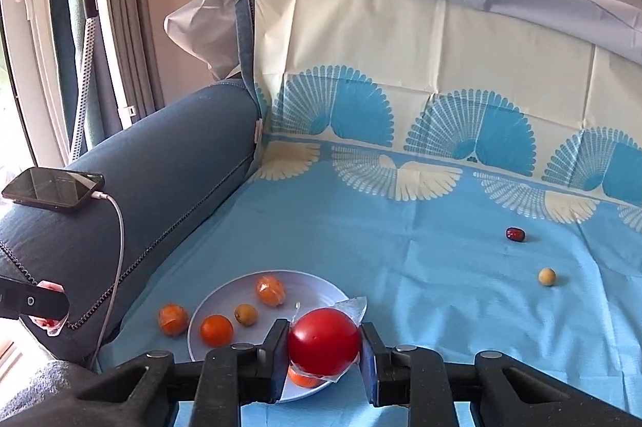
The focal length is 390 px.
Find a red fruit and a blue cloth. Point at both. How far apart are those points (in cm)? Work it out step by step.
Red fruit: pixel (324, 342), depth: about 12.3 cm
Blue cloth: pixel (638, 323), depth: about 40.6 cm
Gap across the image: about 45.4 cm
Depth gap = 40.6 - 12.3 = 28.3 cm
Total distance = sqrt(gap across the image^2 + depth gap^2) = sqrt(45.4^2 + 28.3^2) = 53.5 cm
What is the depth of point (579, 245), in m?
0.546
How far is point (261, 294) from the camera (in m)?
0.469
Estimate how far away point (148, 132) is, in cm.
57.2
